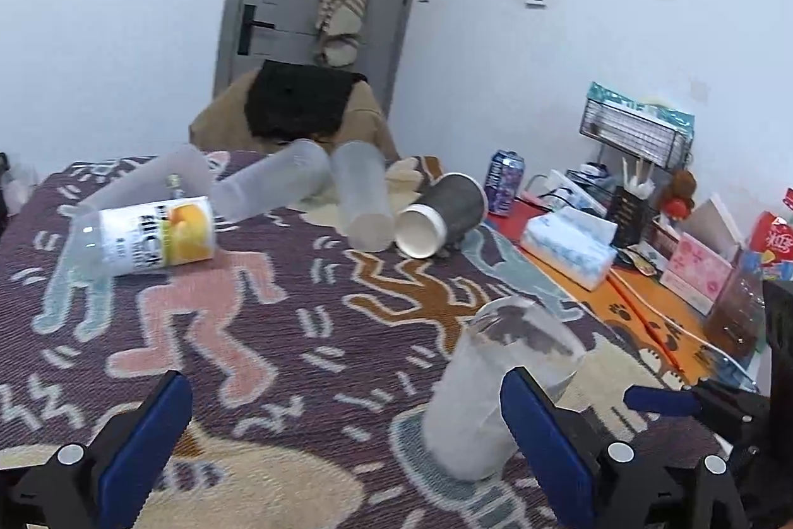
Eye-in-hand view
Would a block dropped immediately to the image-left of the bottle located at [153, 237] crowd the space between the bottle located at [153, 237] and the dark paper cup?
No.

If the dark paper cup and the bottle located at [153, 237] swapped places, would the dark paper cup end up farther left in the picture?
Yes.

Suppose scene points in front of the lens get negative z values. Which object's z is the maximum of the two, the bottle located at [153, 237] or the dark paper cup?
The bottle.

